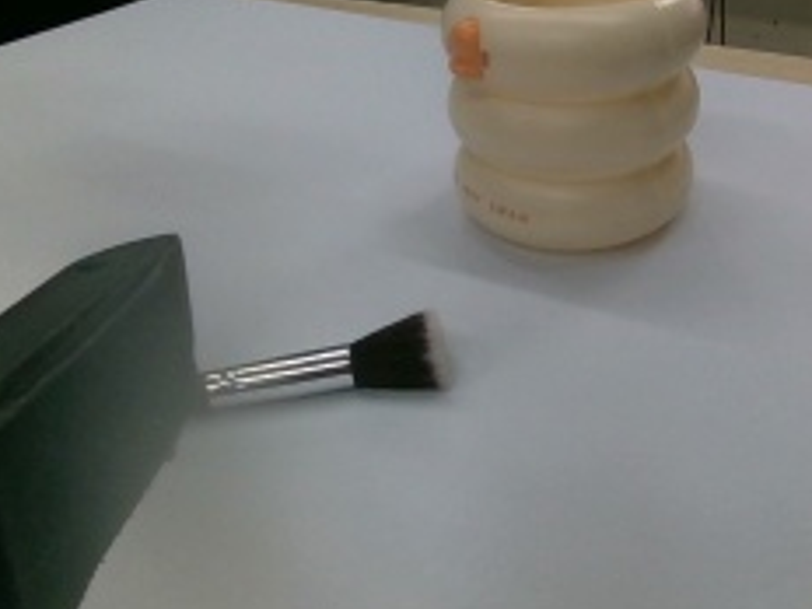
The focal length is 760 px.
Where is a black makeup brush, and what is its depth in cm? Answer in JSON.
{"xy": [393, 358], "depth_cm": 24.0}
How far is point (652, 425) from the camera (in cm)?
22.6
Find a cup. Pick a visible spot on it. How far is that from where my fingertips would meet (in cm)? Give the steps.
Where the fingertips would meet: pixel (552, 265), depth ≈ 11.2 cm
Cup: pixel (572, 29), depth ≈ 25.6 cm
Forward = object depth - fingertip depth = 25.6 - 11.2 = 14.4 cm
Right of the fingertips ≈ 1.8 cm
Down from the fingertips ≈ -6.9 cm
Distance = √(forward² + right² + down²) = √(14.4² + 1.8² + (-6.9)²) = 16.1 cm
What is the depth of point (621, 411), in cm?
23.2
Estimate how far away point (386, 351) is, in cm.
24.1
